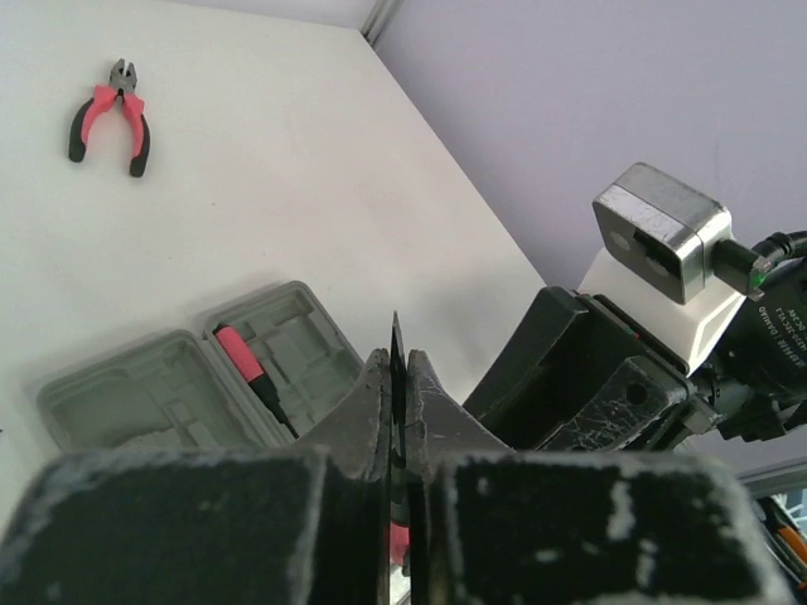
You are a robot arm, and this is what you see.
In 3D, how far are the fingertips from the grey plastic hinged tool case at pixel [172, 391]? Reply in plain English. -> It's 321 mm.
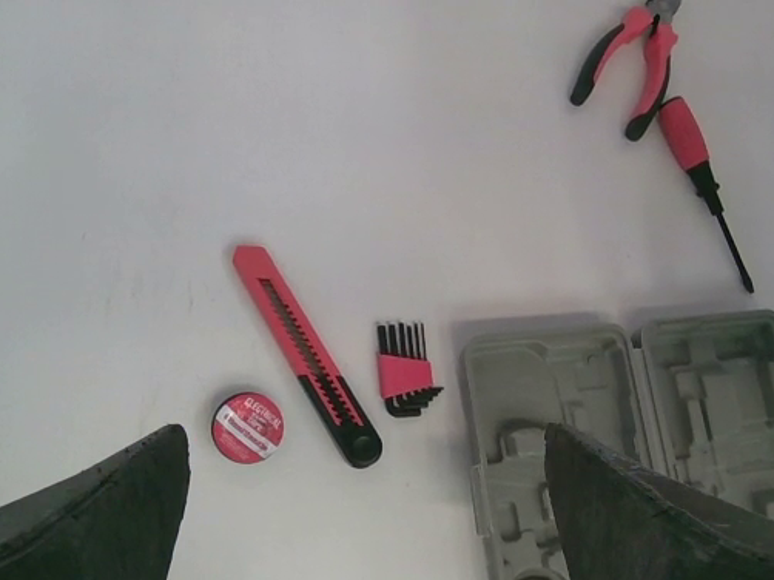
In 3D, how far are the fingertips from the small round red disc at pixel [249, 424]? Reply in plain English. -> It's 223 mm.
